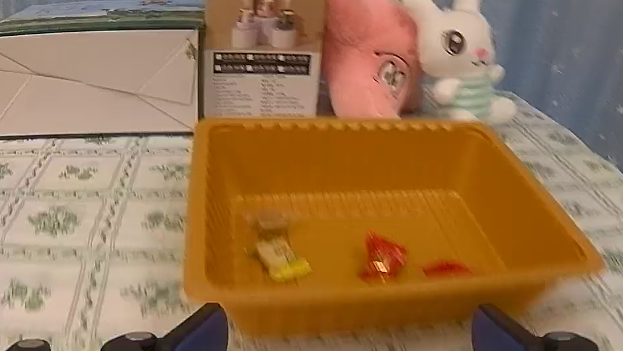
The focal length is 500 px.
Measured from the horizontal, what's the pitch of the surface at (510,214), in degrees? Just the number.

76

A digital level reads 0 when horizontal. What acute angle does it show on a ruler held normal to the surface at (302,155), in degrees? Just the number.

11

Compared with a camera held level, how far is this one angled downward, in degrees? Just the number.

30

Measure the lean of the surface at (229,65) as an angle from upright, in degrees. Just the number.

2

